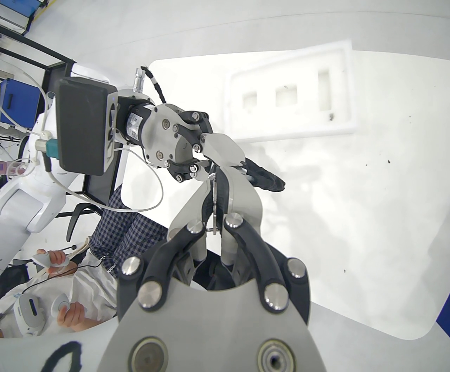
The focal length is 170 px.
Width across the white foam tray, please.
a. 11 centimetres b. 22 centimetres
b.
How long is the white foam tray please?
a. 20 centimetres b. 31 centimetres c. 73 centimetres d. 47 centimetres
b.
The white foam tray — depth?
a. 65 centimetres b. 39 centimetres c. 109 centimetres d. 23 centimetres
b.
